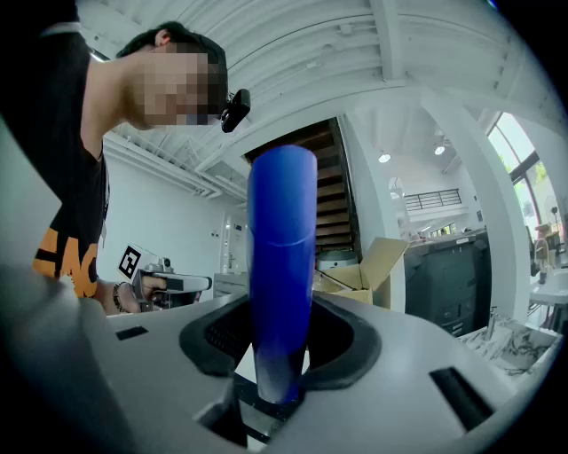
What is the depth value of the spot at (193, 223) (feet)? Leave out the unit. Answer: 7.5
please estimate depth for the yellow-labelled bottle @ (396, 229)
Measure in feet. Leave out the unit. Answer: Yellow-labelled bottle not visible.
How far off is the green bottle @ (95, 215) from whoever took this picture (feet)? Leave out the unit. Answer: Green bottle not found.
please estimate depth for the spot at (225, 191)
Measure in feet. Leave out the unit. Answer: 8.9
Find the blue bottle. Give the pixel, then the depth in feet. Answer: (283, 267), 0.2 feet
